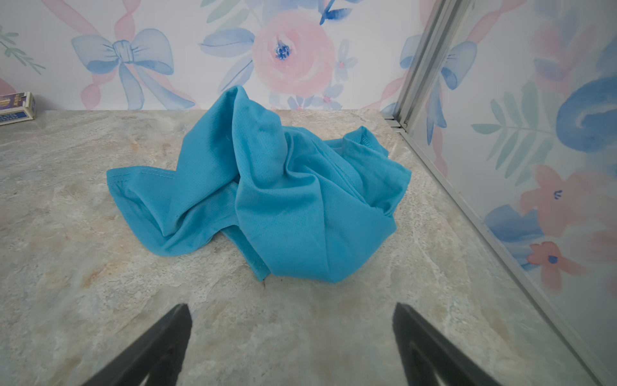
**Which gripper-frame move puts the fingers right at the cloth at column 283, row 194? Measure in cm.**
0.4 cm left / 1.5 cm up / 8.0 cm forward.

